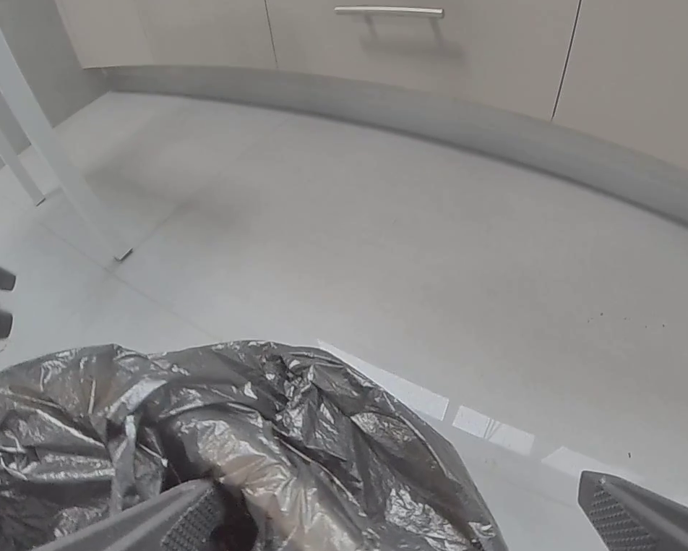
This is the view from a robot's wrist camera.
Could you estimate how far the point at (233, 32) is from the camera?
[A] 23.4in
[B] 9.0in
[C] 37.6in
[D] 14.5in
A
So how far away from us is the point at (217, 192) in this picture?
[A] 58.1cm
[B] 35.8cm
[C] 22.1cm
A
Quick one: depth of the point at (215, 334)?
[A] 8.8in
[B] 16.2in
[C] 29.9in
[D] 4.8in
B
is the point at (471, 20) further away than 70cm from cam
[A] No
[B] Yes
A
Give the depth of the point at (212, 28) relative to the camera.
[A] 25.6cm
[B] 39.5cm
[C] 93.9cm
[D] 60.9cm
D
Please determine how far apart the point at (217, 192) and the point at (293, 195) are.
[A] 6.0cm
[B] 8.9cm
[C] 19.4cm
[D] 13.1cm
D
